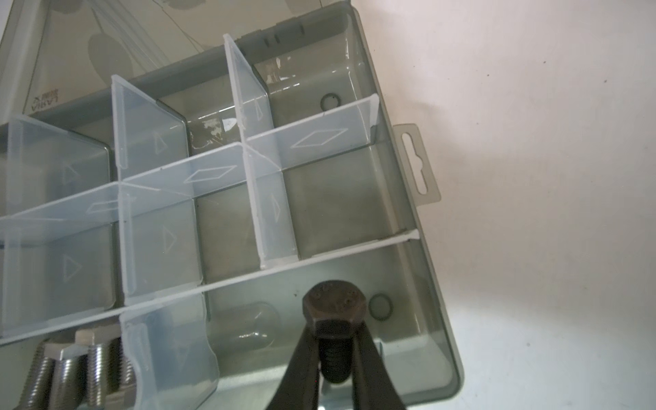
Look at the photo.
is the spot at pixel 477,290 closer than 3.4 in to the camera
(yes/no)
no
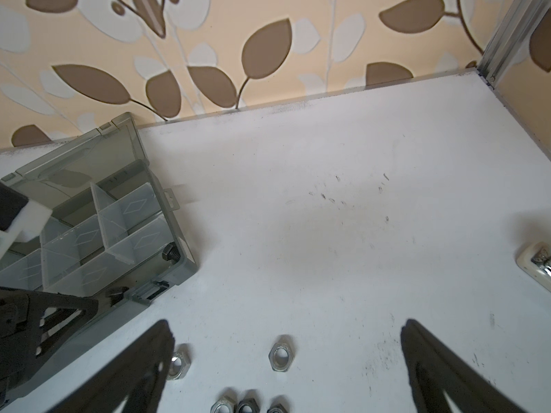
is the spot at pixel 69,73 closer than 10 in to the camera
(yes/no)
no
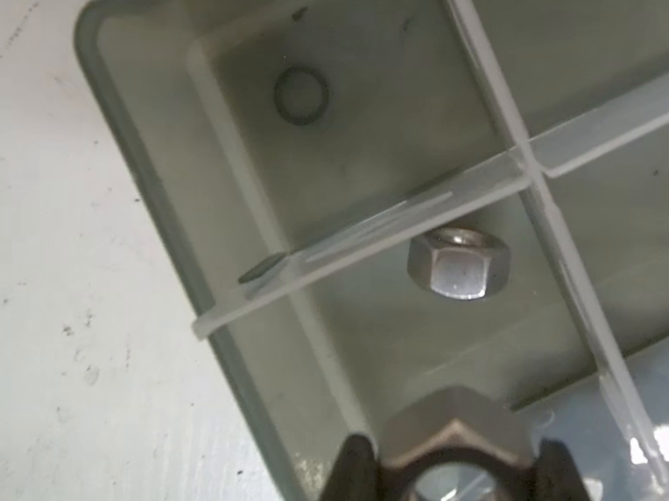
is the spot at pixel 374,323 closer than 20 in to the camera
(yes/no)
yes
